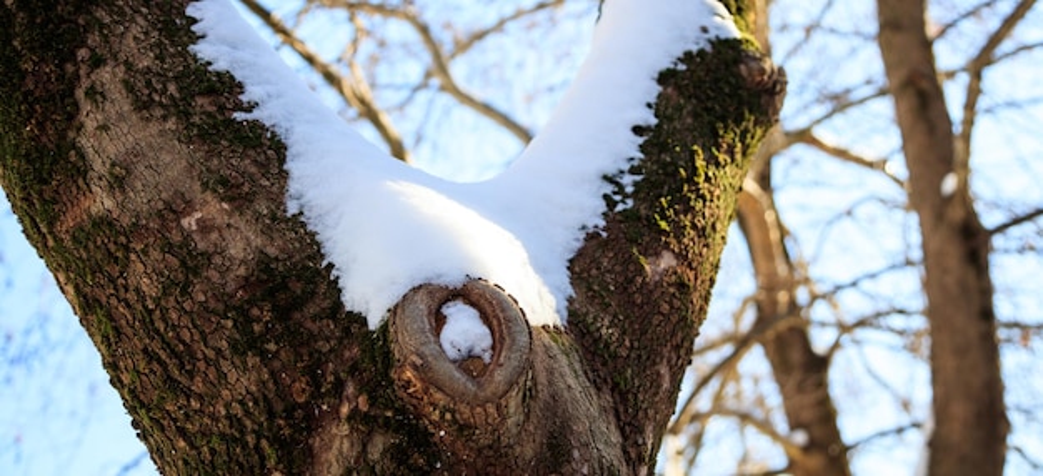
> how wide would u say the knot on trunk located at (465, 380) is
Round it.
Roughly 12 cm
